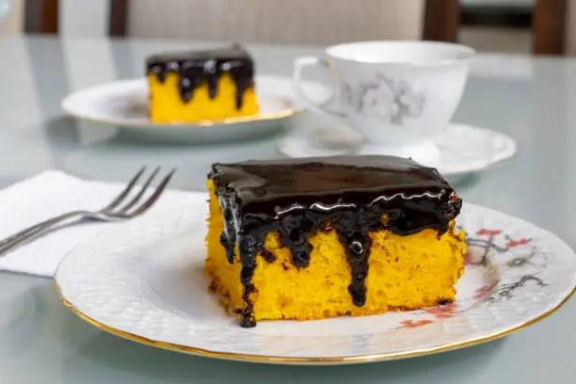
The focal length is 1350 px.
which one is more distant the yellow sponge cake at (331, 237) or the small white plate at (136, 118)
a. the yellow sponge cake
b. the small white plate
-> b
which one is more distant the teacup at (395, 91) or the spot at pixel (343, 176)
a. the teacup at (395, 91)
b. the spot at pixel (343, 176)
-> a
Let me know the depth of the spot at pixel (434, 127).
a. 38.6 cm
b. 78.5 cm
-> b
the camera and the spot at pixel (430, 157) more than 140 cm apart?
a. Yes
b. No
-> b
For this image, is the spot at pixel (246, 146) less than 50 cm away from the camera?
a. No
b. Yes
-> a
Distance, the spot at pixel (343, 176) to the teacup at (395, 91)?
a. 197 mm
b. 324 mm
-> a
